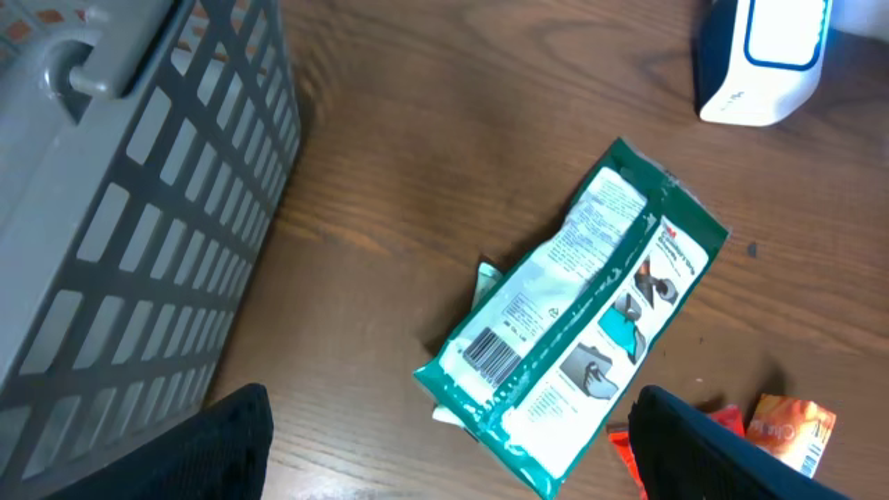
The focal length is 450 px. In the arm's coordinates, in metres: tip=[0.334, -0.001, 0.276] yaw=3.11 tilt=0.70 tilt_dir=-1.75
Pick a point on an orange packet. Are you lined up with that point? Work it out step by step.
Orange packet: pixel (792, 424)
Where the gripper would land if lowered straight down: (401, 369)
Offset right in the picture ≈ 0.301 m
Offset up in the picture ≈ -0.039 m
Picture right, in the arm's axes = (cos(yaw), sin(yaw)) = (cos(3.11), sin(3.11)) = (-1.000, 0.032)
Picture up, in the arm's axes = (-sin(yaw), cos(yaw)) = (-0.032, -1.000)
Move = offset right × picture right + offset up × picture up = 0.301 × (-1.000, 0.032) + (-0.039) × (-0.032, -1.000) = (-0.300, 0.049) m
Target = tip + move = (0.334, -0.001) + (-0.300, 0.049) = (0.034, 0.048) m
Distance to move = √((-0.300)² + 0.049²) = 0.304 m
Lined up (within 0.02 m)? 0.304 ≥ 0.02, so no
